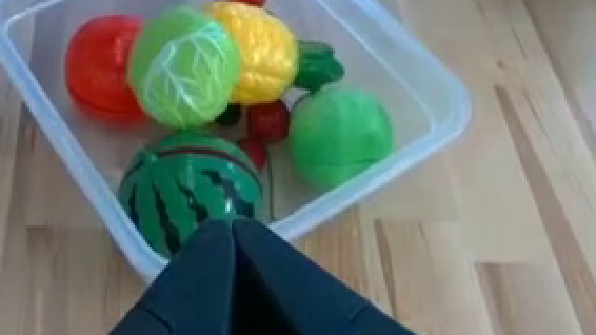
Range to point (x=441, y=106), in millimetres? I'd say 334 mm.
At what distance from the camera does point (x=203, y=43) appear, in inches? Around 11.1 in.
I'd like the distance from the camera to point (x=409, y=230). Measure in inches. It's 14.7 in away.
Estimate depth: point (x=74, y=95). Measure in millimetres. That's 333 mm.
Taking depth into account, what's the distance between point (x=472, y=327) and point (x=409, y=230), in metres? Looks like 0.055 m.
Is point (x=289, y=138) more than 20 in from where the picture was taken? Nope
